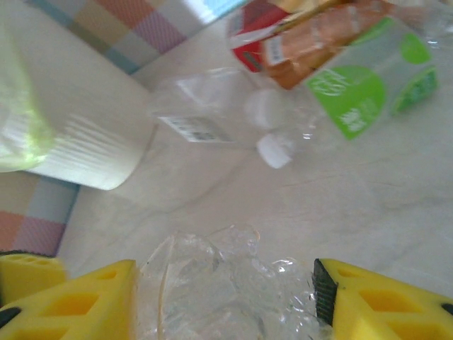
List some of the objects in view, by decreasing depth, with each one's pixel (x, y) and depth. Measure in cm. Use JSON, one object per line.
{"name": "white trash bin", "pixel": [67, 113], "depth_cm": 39.1}
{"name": "pale green plastic bag", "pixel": [26, 137], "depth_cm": 37.2}
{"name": "clear plastic bottle", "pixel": [208, 107], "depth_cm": 27.3}
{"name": "orange snack package", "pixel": [290, 56], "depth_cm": 25.5}
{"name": "clear plastic bottle", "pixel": [389, 69], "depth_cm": 18.8}

